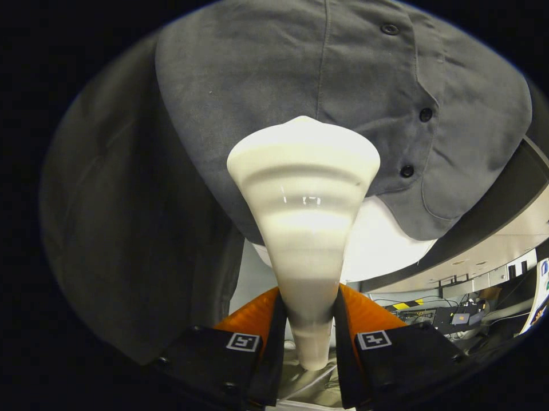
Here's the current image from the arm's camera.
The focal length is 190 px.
How far is the grey button-up shirt at (339, 86) from where the picture was taken? Roughly is fine.
Answer: It's roughly 4 inches from the lens.
Say how far the button placket at (422, 114) is from the white garment steamer at (303, 200). Roughly is fine.
Answer: About 6 inches.
For the white garment steamer at (303, 200) and the spot at pixel (251, 102), whose distance to the camera is larger?
Answer: My answer is the spot at pixel (251, 102).
what depth is the spot at pixel (331, 89) at
Roughly is fine.
Answer: About 5 inches.
What's the z-distance of the button placket at (422, 114) from the camera? Roughly is fine.
Answer: I'd estimate 4 inches.
How far apart are the grey button-up shirt at (339, 86) and the spot at pixel (300, 259) in real space, point to point? Roughly is fine.
Answer: The distance is about 6 inches.
What's the camera depth reading for the spot at pixel (300, 259)? Roughly is fine.
Answer: Around 4 inches.
